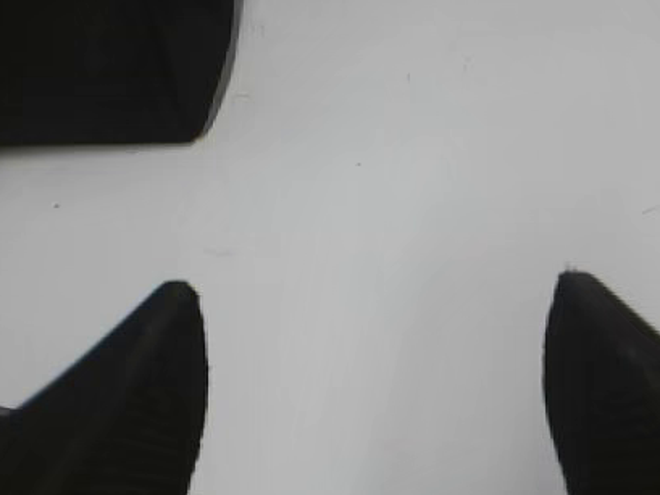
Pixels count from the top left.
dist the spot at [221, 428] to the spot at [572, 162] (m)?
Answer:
That's roughly 0.217 meters.
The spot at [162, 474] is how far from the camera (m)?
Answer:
Roughly 0.103 meters from the viewpoint.
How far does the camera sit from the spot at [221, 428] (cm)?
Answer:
Close to 35.7 centimeters.
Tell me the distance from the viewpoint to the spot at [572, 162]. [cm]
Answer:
Depth: 40.6 centimeters.
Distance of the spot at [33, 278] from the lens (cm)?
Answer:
I'd say 40.2 centimeters.
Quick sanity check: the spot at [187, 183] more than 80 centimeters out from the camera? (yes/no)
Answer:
No.
